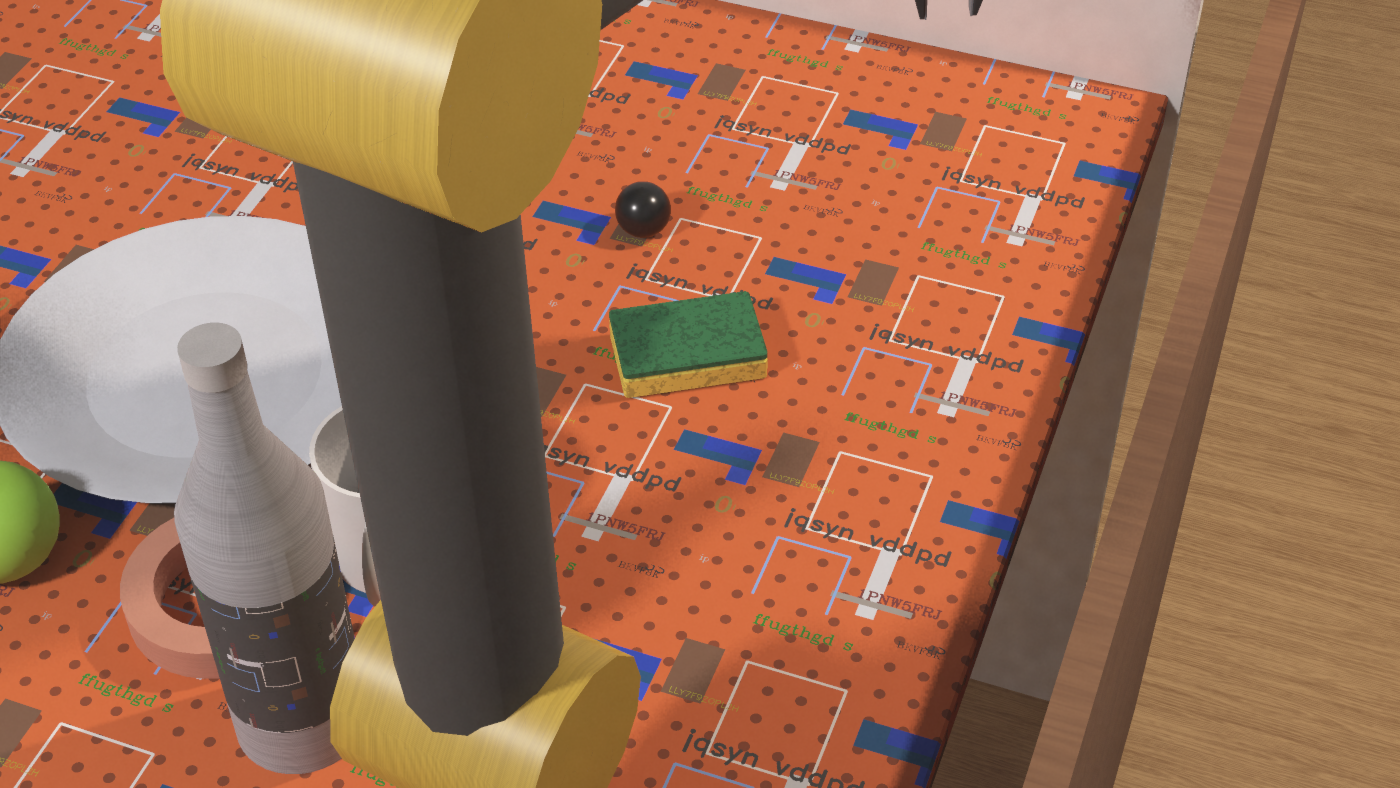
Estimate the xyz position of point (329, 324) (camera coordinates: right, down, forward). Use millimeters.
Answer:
(-139, -26, 780)

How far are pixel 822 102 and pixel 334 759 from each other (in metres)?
0.668

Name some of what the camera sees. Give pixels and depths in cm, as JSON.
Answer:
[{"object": "plate", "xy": [122, 362], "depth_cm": 139.2}, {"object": "ball", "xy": [642, 209], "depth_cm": 145.2}]

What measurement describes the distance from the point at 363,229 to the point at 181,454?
25.84 inches

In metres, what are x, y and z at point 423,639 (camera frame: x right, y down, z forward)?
(-0.119, 0.105, 0.894)

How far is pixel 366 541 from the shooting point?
1.186 metres

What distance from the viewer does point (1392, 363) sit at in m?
2.492

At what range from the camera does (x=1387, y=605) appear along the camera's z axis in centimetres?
223.7

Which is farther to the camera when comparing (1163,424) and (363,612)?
(363,612)

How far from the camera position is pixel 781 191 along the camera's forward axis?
1.515 m

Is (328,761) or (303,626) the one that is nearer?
(303,626)

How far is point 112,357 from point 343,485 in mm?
226

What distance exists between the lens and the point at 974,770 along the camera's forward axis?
2096mm

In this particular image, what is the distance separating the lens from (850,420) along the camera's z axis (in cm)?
135.5

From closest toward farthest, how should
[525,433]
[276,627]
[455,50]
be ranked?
[455,50] < [525,433] < [276,627]

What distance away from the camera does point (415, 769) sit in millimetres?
958

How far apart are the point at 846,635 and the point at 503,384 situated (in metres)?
0.490

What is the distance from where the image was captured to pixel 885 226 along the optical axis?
1487 mm
